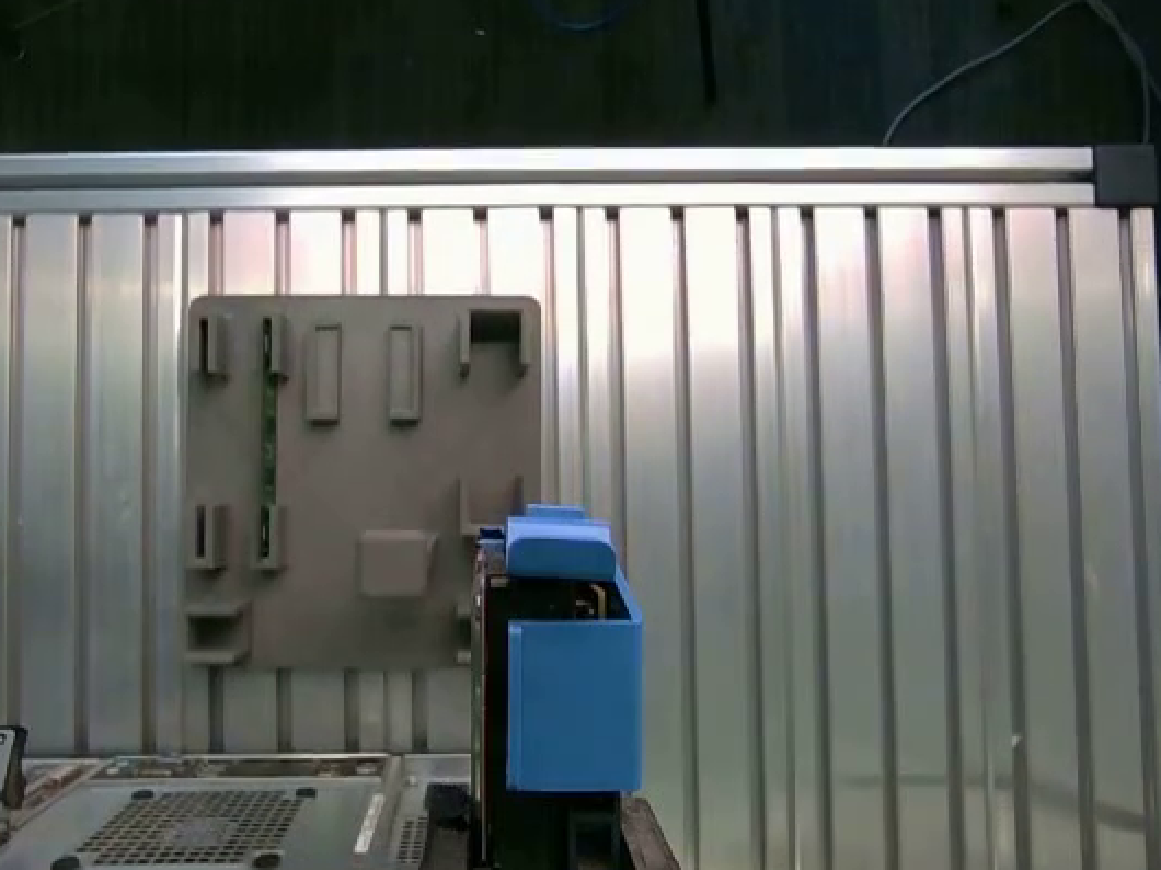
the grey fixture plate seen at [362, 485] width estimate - 20.8 cm
